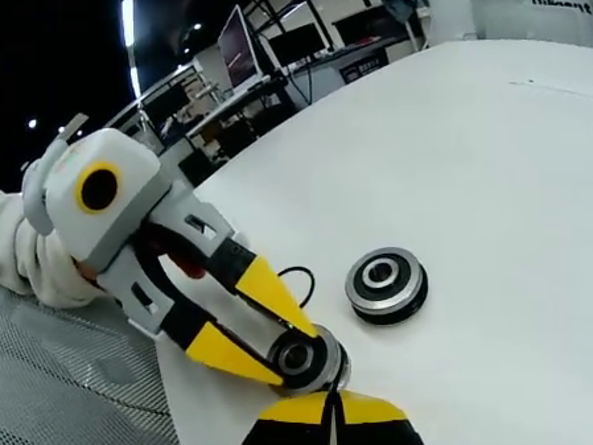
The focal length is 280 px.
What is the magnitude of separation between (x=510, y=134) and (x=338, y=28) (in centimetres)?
359.1

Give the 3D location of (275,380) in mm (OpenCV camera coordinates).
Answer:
(-11, 73, 115)

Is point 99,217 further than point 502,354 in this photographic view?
Yes

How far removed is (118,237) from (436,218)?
0.677 feet

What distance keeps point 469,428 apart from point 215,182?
0.53 meters

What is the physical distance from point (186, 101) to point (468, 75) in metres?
3.51

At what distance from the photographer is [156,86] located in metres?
4.67

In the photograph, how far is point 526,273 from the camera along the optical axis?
10.9cm

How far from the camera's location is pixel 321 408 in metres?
0.08

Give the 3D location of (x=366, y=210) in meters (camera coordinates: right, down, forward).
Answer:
(0.056, -0.010, 0.221)

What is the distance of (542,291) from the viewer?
0.10 meters

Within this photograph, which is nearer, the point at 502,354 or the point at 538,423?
the point at 538,423

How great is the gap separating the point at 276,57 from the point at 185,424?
2771 millimetres

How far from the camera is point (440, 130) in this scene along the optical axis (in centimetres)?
26.9

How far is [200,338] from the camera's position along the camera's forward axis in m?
0.12

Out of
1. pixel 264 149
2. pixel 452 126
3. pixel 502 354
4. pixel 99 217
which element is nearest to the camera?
pixel 502 354

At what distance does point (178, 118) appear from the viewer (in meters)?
3.36

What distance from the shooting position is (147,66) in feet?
12.93

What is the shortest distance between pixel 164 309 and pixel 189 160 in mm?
3854

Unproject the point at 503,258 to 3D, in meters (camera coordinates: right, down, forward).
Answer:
(0.115, 0.016, 0.124)

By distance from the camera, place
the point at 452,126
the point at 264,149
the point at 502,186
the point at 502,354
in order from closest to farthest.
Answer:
1. the point at 502,354
2. the point at 502,186
3. the point at 452,126
4. the point at 264,149

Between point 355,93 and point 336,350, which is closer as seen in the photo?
point 336,350

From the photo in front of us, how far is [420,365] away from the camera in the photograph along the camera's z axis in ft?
0.35
